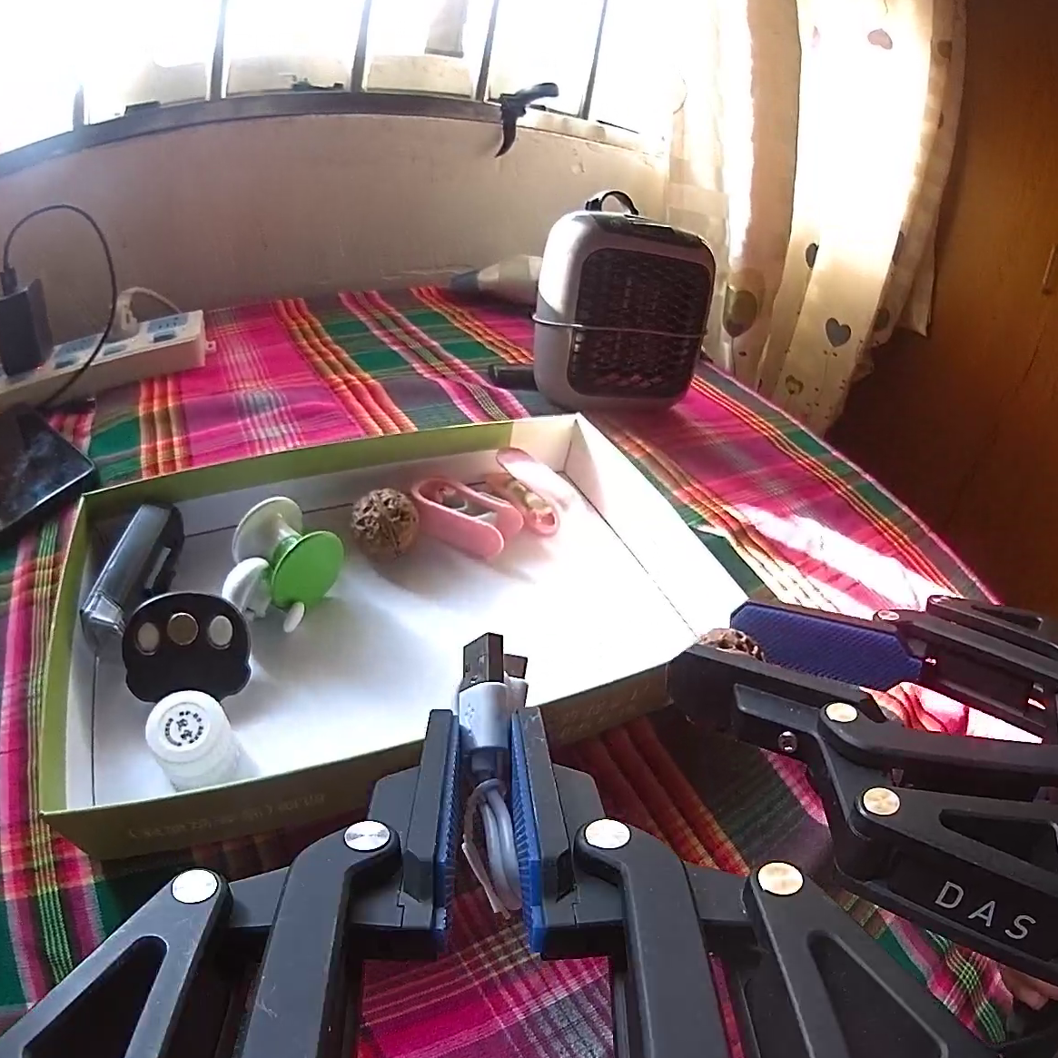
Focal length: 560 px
**Horizontal direction for moving the shallow box at (627, 692) to the walnut at (381, 525)? (left/right)**
left

**Direction in the image for moving the walnut at (381, 525) to the shallow box at (627, 692)? Answer up or down.**
down

**Is the walnut at (381, 525) narrower than a width of 4 centimeters?**
yes

